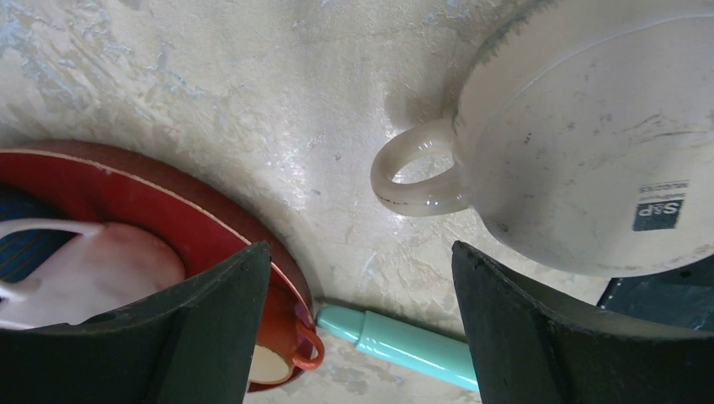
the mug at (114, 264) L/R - left
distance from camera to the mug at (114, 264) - 0.235 m
